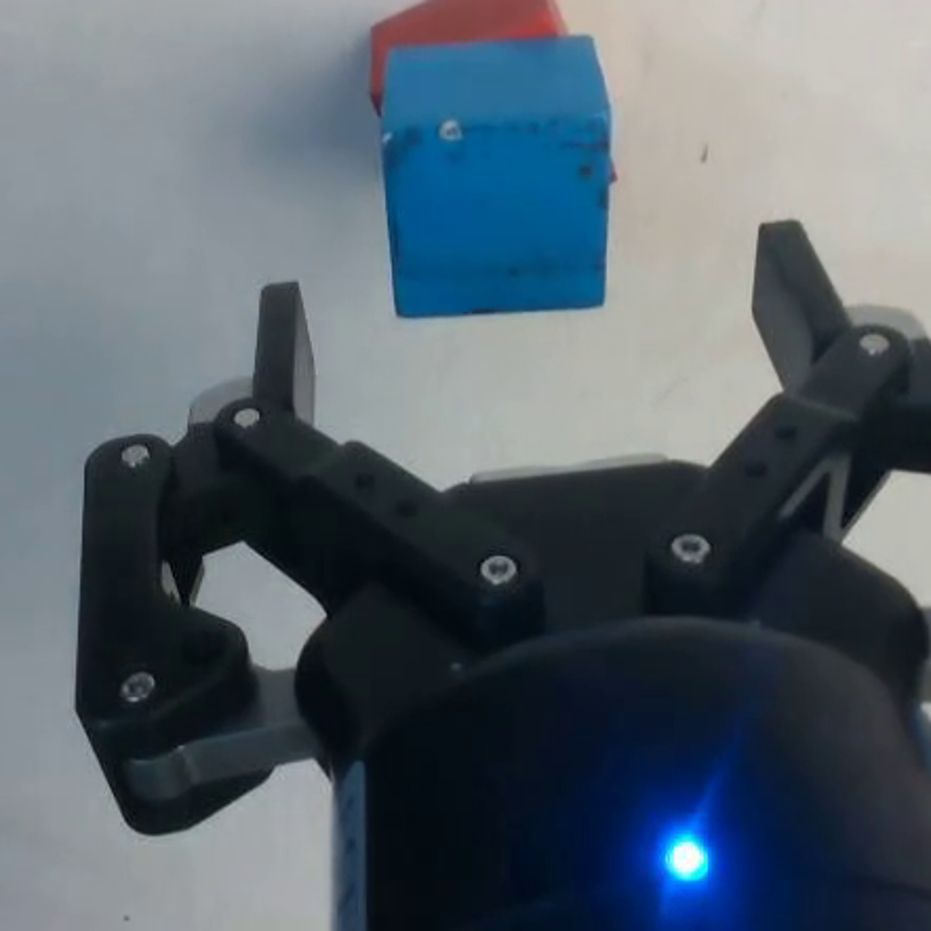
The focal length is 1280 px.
(1) Not the length, the width: how wide is the blue cube at (498, 173)?
[A] 10.3 centimeters
[B] 4.9 centimeters
Solution: B
(2) Which is the far one, the red cube at (460, 22) or the blue cube at (498, 173)?
[A] the red cube
[B] the blue cube
Solution: A
